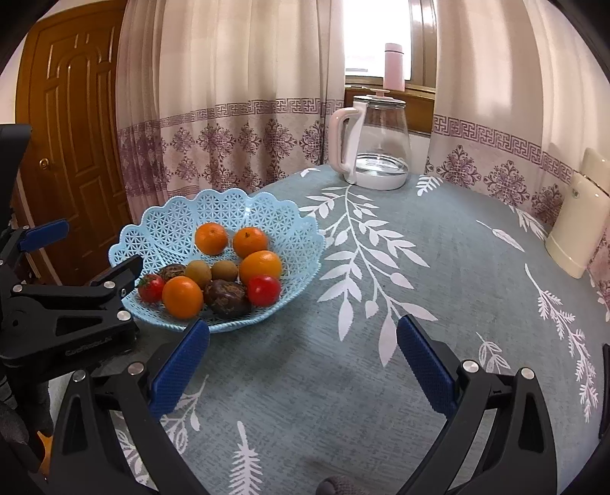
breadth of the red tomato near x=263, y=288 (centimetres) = 2.8
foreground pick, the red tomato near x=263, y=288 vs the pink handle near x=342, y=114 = red tomato
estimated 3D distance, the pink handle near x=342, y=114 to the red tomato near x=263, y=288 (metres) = 0.346
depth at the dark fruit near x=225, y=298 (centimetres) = 18.2
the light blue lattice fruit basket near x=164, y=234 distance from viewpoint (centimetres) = 25.0
